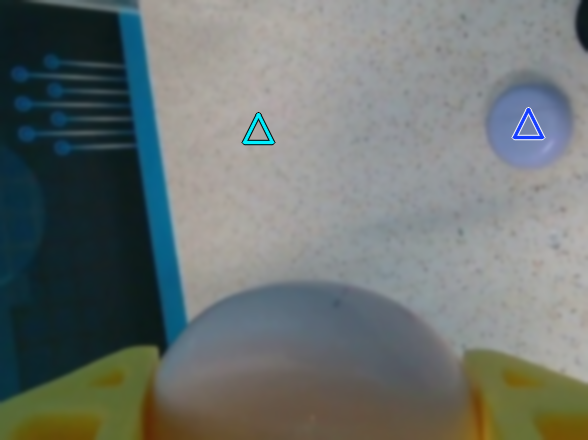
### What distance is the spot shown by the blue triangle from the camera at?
31.7 cm.

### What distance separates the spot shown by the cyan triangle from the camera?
53.9 cm.

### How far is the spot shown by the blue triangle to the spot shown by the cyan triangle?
27.9 cm.

